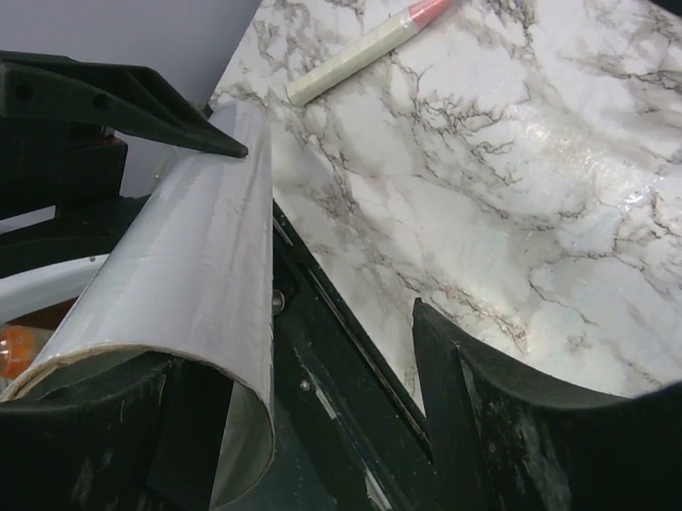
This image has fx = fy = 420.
> Does the point at [518, 439] or the point at [550, 233] sit farther from the camera?
point at [550, 233]
> Find how much deeper the point at [164, 221] is than the point at [594, 395] in this image. (in millimeters)
96
> i need the depth for the point at [496, 256]
(in millimeters)
341
> The point at [557, 230] — depth? (in millimeters)
313
> From where this photo was taken, how far away is the point at [221, 66]? (in millimeters)
640
> distance from the point at [164, 221] to the point at [557, 230]? (in millimeters)
275
